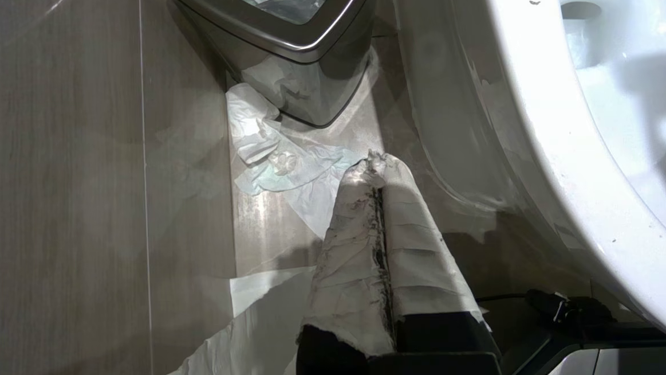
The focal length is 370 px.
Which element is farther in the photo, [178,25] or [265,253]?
[265,253]

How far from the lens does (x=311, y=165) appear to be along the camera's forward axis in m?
0.637

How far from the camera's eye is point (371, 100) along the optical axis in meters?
0.661

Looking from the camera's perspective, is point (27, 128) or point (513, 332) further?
point (513, 332)

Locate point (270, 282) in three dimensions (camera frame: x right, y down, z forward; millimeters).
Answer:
(-104, 157, 621)

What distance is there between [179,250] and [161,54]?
22.9cm

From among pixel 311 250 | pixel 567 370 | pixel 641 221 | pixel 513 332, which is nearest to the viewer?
pixel 641 221

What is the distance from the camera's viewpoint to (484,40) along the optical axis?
0.256 meters

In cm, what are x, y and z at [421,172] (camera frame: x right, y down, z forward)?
(15.2, -2.7, 63.9)

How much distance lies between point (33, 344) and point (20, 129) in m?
0.138

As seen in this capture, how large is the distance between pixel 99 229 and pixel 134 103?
0.135 m

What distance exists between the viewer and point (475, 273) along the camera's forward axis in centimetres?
62.2

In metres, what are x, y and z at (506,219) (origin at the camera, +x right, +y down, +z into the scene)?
(0.296, 0.055, 0.633)

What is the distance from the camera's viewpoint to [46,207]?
0.261 metres

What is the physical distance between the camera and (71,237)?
0.923ft

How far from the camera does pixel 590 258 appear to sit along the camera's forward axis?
9.18 inches

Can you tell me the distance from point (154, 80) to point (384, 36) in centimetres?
41.8

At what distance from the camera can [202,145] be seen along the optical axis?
541 mm

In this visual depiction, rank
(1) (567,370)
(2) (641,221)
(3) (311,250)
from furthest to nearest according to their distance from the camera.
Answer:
(3) (311,250), (1) (567,370), (2) (641,221)

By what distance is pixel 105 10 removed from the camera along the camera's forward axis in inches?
13.39

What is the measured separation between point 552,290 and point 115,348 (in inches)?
24.80

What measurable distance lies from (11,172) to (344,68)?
377 mm

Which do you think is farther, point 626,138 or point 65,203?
point 626,138
